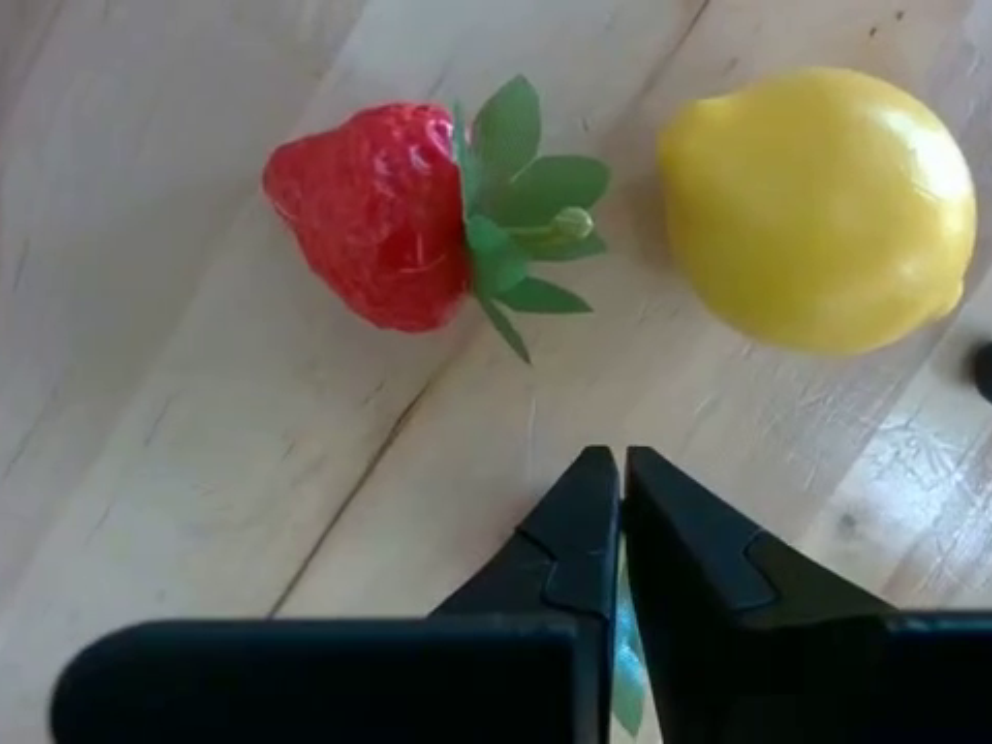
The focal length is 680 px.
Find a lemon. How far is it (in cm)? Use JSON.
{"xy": [813, 166], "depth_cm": 9.3}
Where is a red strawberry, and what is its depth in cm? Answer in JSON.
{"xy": [362, 182], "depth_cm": 8.8}
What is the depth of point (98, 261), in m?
0.100
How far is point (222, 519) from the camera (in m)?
0.116
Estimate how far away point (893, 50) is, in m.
0.129
